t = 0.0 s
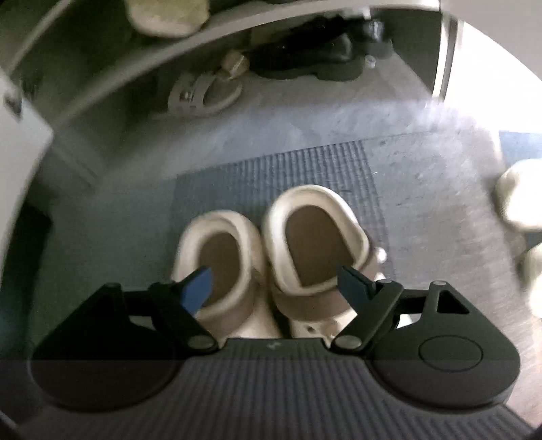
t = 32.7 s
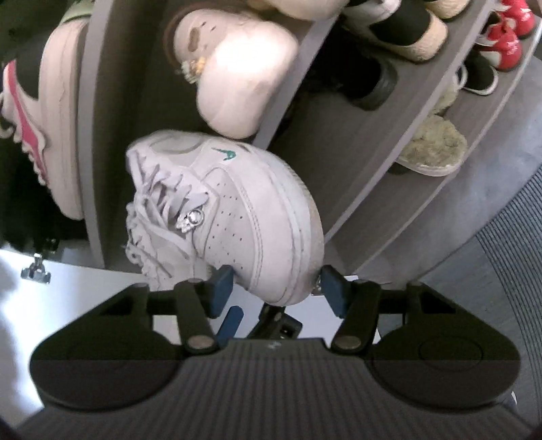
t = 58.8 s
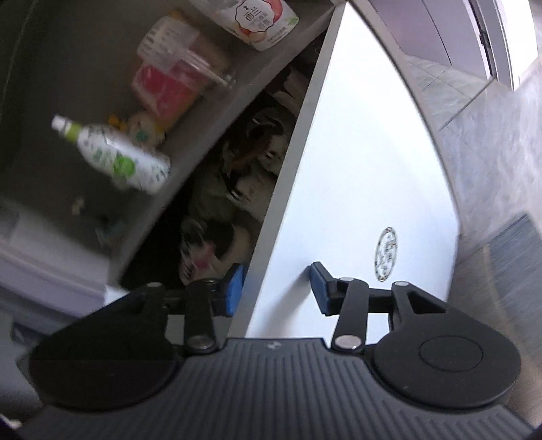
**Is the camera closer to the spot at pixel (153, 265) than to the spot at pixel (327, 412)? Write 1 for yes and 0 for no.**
0

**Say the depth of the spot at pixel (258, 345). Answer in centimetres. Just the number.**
6.0

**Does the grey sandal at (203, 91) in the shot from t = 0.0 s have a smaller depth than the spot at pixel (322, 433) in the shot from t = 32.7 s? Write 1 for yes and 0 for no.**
0

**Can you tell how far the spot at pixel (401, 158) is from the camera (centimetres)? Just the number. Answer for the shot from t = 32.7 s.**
30.8

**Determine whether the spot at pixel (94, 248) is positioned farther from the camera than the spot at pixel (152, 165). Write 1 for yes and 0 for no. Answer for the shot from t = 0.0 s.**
0

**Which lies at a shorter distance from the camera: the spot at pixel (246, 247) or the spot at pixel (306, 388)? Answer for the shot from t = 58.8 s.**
spot at pixel (306, 388)

